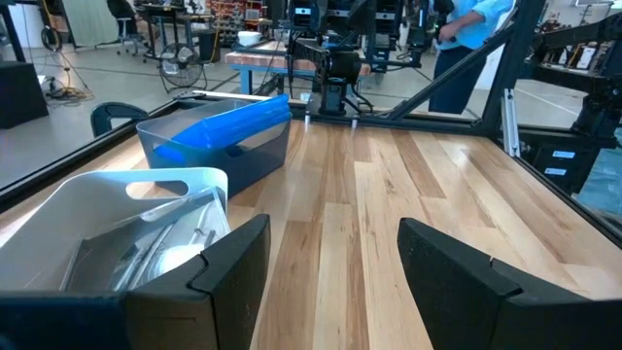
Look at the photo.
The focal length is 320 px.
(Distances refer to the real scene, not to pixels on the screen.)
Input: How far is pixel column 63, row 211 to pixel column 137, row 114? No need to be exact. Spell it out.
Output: forty-one centimetres
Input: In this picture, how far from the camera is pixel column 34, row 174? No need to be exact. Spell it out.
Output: forty-one centimetres
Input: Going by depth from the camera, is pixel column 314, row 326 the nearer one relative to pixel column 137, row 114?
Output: yes
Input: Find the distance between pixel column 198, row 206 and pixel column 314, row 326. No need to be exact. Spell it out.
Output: sixteen centimetres
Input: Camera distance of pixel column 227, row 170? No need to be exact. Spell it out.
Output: forty-one centimetres
